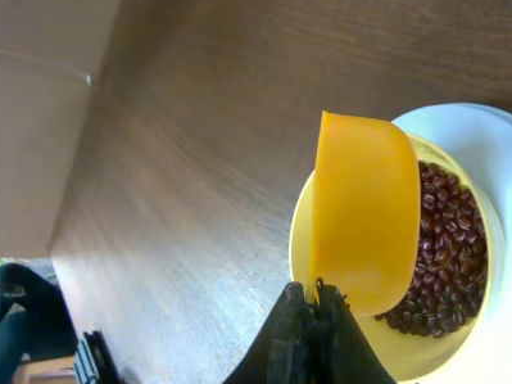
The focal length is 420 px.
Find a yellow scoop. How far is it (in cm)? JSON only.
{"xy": [366, 174], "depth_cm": 12.3}
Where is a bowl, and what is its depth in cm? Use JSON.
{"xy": [415, 357], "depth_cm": 20.6}
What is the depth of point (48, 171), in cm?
84.0
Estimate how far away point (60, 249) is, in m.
0.813
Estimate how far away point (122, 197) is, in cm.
64.5
